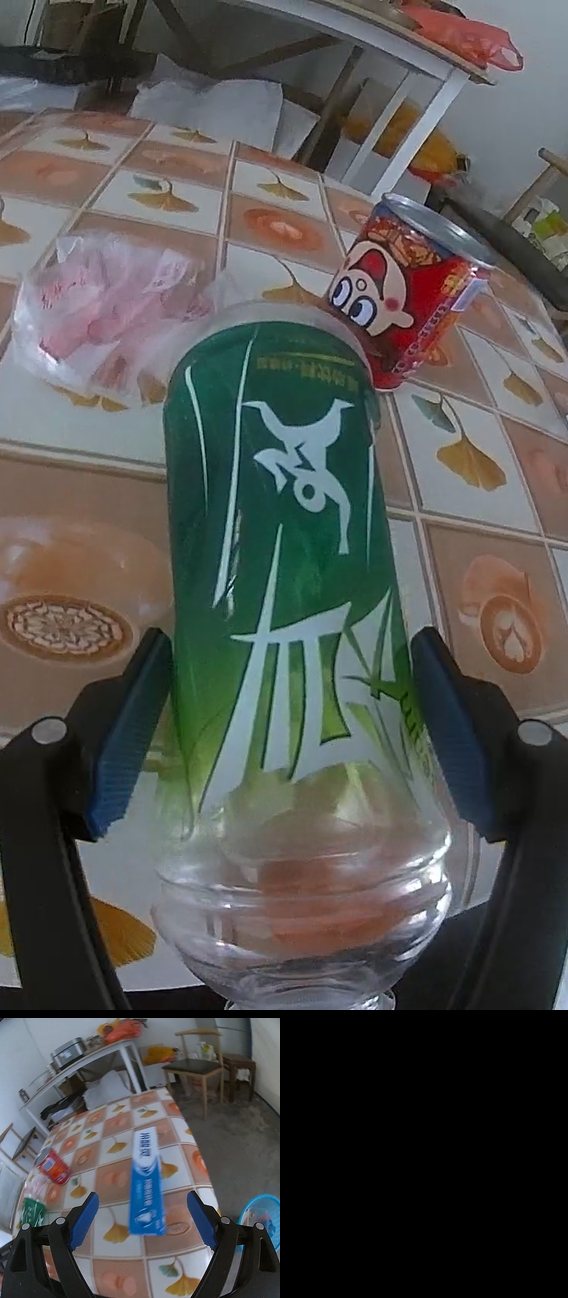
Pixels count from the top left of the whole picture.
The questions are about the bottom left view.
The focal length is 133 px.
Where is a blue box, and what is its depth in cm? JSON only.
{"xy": [146, 1181], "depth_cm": 18.9}
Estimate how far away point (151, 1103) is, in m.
0.385
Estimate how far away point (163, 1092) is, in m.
0.420
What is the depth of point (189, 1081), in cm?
106.3
